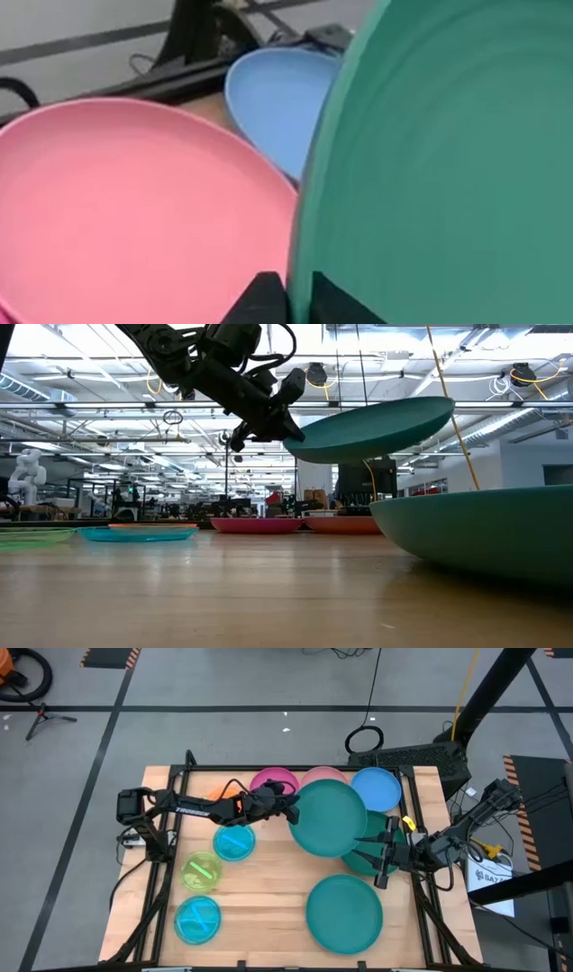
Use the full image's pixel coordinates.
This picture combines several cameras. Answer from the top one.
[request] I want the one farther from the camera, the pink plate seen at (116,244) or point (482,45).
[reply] The pink plate seen at (116,244) is farther.
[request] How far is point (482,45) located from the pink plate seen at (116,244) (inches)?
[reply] It's about 8.9 inches.
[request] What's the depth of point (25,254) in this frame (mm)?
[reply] Around 278 millimetres.
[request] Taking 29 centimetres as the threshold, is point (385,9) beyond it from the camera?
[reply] no
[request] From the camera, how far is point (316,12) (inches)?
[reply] It's about 125.7 inches away.
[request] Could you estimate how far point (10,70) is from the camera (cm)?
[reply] Somewhere near 178.4 centimetres.
